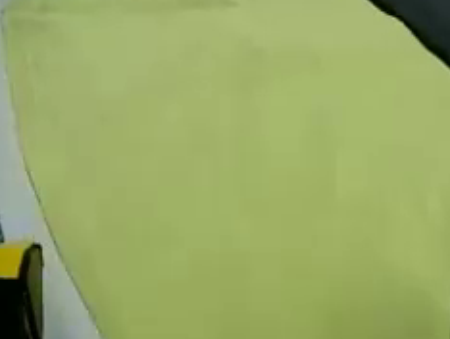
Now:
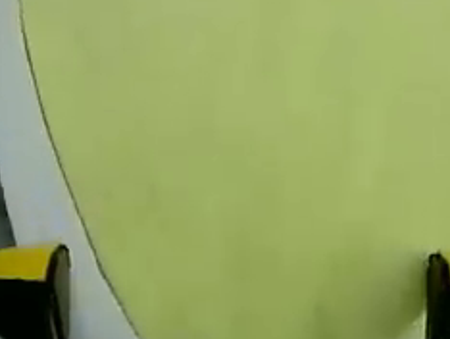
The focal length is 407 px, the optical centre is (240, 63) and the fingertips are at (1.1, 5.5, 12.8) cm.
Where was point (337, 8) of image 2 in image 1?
[305, 98]
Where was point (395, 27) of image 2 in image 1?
[362, 108]
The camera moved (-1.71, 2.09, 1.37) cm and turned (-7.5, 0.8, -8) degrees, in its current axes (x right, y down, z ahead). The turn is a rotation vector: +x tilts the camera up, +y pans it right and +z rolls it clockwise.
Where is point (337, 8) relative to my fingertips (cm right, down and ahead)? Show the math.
Same point in image 1: (305, 98)
Lens distortion: small
Corrected for the turn = (305, 98) rotated by (7.5, -0.8, 8) degrees = (297, 53)
Parallax in y = 53 - 8 = 45 px
Pixels from centre = 53 - 63 = -10 px
Depth = (focal length × move down - pixels from centre × move ahead) / parallax = (407 × 2.09 - (-10) × 1.37) / 45 = (850.63 - (-13.7)) / 45 = 864.33 / 45 = 19.2 cm
Right of the camera ≈ 4.7 cm
Down from the camera ≈ -2.7 cm
From the fingertips = (right, down, depth) - fingertips = (4.7, -2.7, 19.2) - (1.1, 5.5, 12.8) = (3.6, -8.2, 6.4) cm
Between the fingers? no
